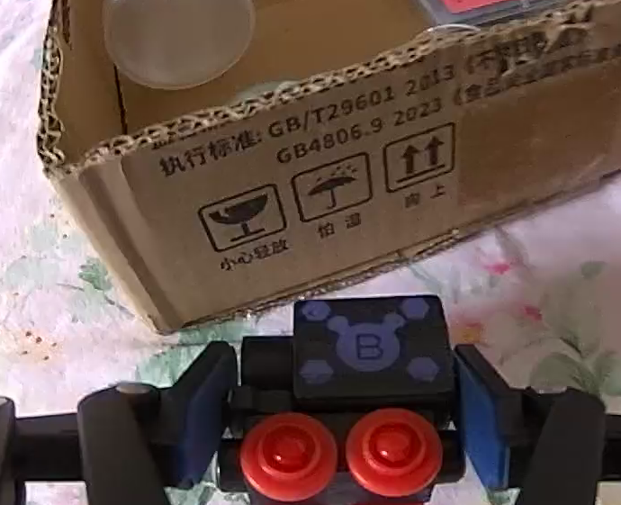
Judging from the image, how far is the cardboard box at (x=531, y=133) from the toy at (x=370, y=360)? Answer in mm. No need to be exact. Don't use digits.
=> Eighty-three millimetres
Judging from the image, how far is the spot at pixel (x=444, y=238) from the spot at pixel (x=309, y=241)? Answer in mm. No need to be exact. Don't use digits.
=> Forty-six millimetres
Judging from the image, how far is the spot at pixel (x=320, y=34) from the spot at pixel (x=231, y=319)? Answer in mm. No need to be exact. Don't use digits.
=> One hundred twenty-four millimetres
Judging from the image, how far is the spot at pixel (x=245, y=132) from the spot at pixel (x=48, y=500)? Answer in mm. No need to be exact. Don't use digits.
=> One hundred twenty-one millimetres
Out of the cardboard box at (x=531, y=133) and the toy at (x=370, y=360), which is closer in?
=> The toy
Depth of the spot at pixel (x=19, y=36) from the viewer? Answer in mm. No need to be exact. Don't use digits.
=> Three hundred sixteen millimetres
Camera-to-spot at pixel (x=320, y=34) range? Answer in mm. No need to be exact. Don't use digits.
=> Two hundred fifty-eight millimetres
